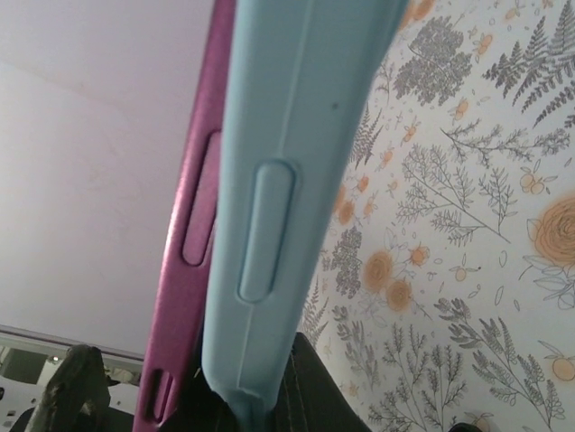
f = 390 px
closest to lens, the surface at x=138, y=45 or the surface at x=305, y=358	the surface at x=305, y=358
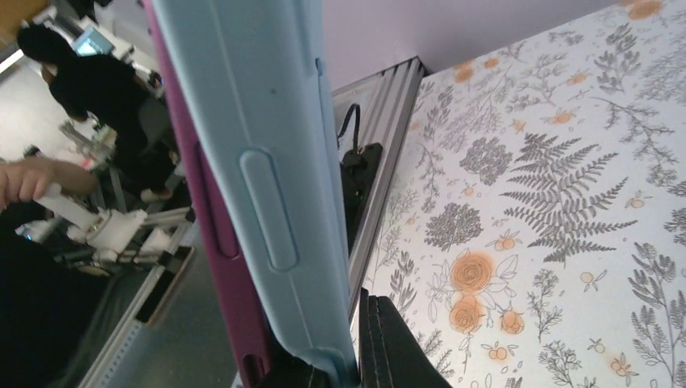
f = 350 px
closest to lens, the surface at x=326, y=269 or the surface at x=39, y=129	the surface at x=326, y=269
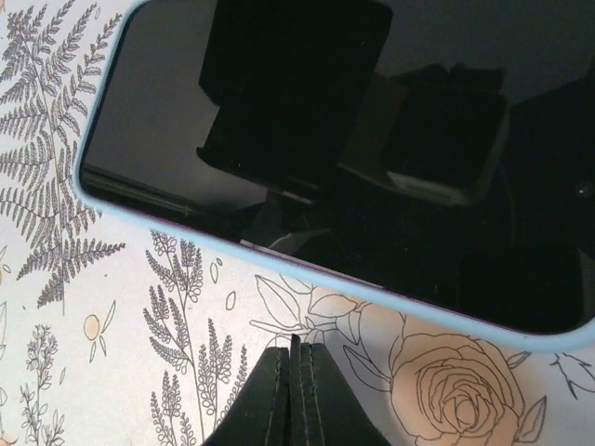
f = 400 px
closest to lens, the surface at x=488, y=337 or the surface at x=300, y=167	the surface at x=488, y=337
